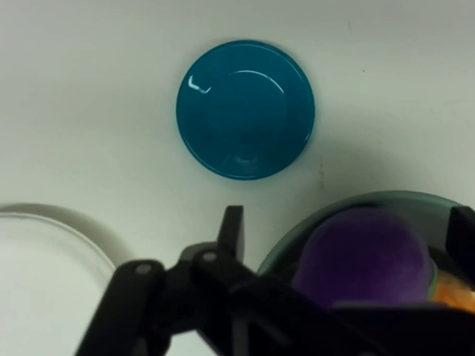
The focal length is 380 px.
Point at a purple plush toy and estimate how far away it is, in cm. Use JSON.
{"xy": [367, 255], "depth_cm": 16.7}
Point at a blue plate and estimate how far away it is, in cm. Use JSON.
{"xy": [245, 111], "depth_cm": 27.8}
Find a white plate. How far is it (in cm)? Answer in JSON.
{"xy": [16, 288], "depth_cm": 28.1}
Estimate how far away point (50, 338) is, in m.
0.282
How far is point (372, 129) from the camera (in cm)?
28.2
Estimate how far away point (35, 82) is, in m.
0.279
